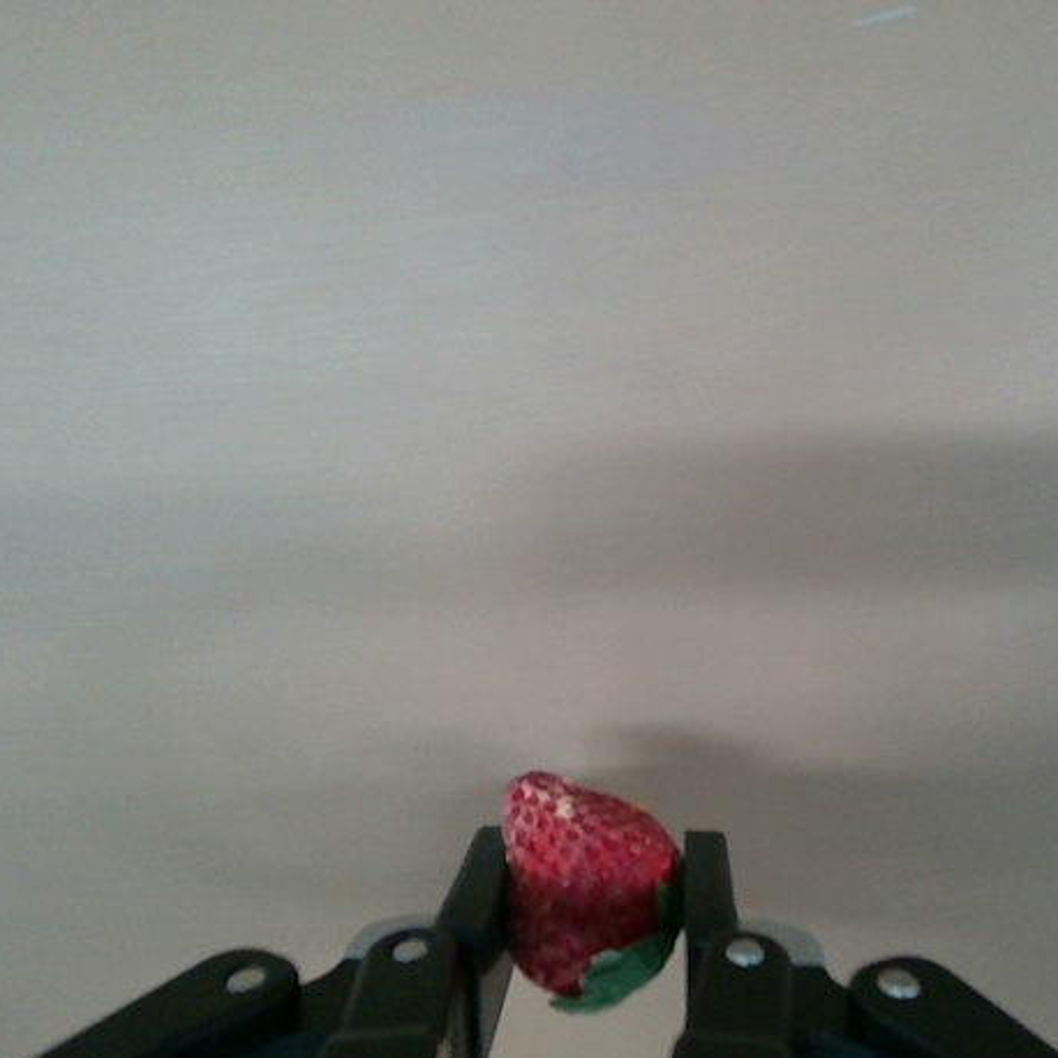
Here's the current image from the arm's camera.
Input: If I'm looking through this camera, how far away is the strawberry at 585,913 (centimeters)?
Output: ~13.6 centimeters
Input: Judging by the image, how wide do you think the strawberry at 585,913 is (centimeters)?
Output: ~2.7 centimeters
